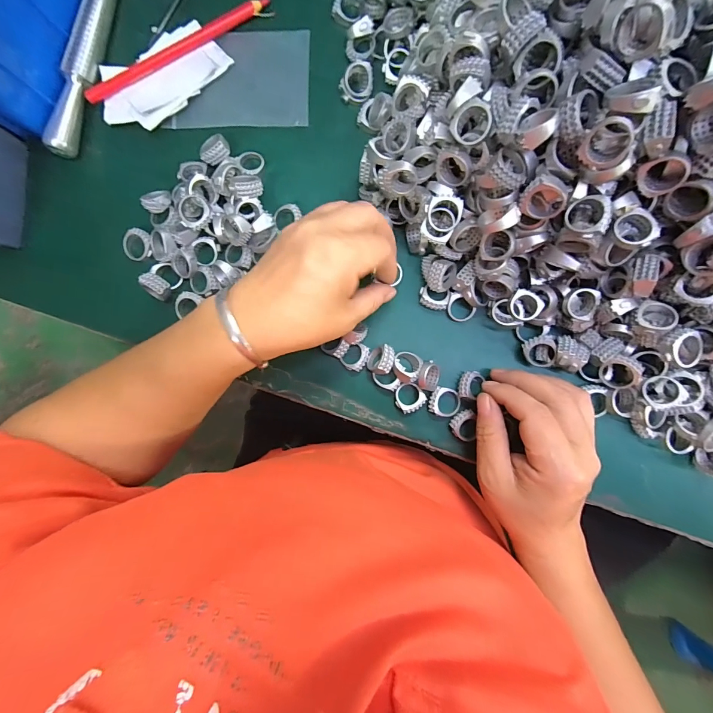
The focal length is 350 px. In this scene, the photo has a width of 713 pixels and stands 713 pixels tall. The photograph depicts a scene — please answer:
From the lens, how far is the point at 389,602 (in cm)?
16.9

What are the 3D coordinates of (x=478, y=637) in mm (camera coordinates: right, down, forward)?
(61, 141, 174)

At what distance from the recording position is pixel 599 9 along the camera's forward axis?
0.18 metres

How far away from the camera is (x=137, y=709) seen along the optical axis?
3.90 inches

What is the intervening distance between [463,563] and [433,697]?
71 millimetres

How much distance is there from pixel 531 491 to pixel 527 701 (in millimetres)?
99

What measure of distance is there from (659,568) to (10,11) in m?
1.38

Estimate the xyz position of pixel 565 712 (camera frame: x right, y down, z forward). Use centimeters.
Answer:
(10.0, 16.9, 16.6)

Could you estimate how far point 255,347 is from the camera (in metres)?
0.20

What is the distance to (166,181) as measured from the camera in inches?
11.41

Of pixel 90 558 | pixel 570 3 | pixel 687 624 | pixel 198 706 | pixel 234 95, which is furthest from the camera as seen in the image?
pixel 687 624

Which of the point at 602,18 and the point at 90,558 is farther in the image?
the point at 602,18

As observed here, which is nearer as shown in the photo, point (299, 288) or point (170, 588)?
point (170, 588)

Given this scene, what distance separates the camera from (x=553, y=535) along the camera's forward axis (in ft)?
0.76

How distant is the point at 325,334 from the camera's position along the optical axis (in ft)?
0.71

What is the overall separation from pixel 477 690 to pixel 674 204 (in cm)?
28.4

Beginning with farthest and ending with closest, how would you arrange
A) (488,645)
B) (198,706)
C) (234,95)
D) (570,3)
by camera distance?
(234,95) → (570,3) → (488,645) → (198,706)

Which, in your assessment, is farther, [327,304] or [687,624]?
[687,624]

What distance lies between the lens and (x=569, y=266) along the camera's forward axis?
22.8cm

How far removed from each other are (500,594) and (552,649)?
0.116 feet

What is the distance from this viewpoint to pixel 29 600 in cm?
11.0

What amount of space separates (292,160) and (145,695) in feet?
1.06

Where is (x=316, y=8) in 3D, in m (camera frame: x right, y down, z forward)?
(-0.033, -0.286, 0.286)
